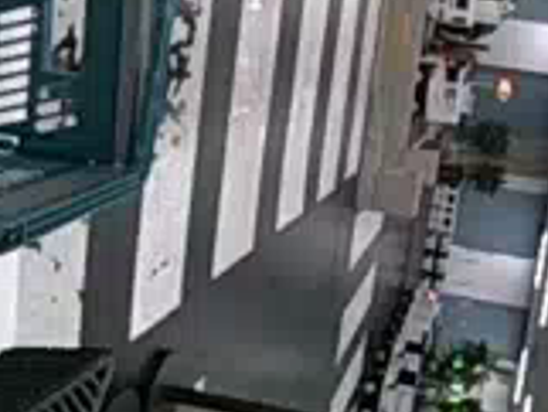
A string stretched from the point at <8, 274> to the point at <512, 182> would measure 14.3 m.
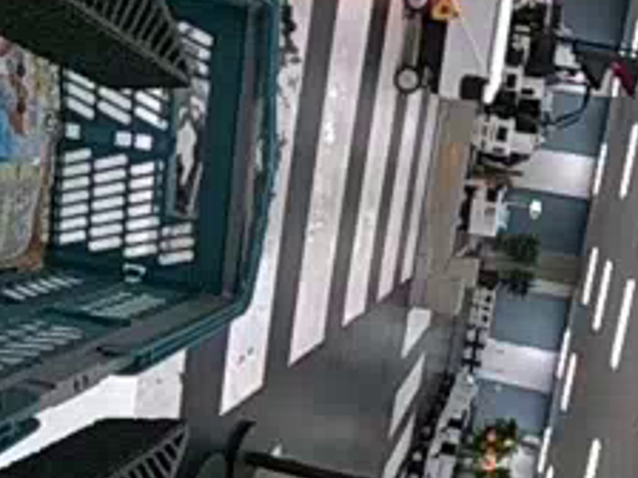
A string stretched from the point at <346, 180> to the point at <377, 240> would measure 1.1 m.
